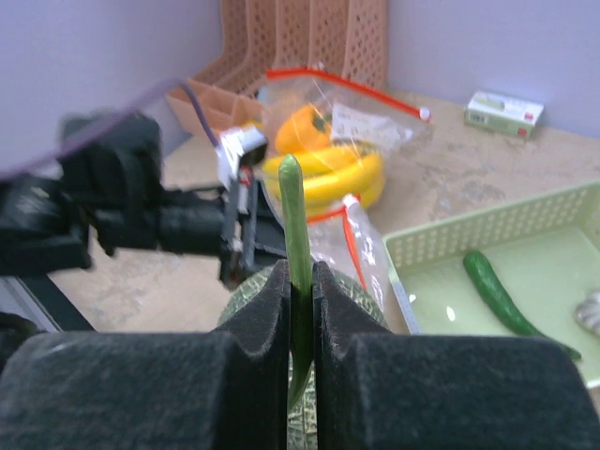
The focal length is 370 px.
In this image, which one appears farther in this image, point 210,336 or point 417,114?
point 417,114

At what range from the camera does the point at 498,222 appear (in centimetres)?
46.1

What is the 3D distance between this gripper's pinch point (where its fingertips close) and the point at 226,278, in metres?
0.195

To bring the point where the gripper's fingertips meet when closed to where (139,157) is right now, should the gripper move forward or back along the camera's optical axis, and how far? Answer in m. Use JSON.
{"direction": "forward", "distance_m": 0.120}

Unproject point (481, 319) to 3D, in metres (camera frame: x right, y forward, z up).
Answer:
(0.213, 0.444, -0.108)

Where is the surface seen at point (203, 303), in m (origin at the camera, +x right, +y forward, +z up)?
(-0.149, 0.534, -0.106)

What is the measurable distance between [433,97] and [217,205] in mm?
571

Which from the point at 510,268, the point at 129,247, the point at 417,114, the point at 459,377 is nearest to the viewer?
the point at 459,377

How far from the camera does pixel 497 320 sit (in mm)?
440

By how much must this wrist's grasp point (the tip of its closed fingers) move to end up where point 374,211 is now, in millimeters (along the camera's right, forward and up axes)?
(108, 429, 45)

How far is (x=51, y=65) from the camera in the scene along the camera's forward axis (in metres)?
0.584

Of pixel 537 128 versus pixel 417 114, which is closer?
pixel 417 114

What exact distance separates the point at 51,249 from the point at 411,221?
0.449 m

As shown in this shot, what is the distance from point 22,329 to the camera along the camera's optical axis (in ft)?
1.363

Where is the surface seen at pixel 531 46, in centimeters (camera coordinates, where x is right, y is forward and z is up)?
(34.8, 56.3, 28.4)

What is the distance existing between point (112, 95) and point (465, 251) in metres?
0.664

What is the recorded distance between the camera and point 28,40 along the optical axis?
55.1 cm

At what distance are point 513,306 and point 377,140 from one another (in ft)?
0.884

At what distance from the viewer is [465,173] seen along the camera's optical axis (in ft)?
1.943

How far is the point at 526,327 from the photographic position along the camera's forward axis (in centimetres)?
40.9

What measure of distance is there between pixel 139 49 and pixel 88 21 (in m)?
0.094

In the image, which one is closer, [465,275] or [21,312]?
[465,275]

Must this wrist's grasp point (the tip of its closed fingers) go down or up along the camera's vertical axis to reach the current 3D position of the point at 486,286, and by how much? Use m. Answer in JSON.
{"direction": "down", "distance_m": 0.052}

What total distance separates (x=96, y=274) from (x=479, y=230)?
0.591 metres

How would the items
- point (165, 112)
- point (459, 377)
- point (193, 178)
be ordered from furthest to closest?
point (165, 112) → point (193, 178) → point (459, 377)

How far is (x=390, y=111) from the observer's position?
1.760ft

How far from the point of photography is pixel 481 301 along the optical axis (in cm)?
45.8
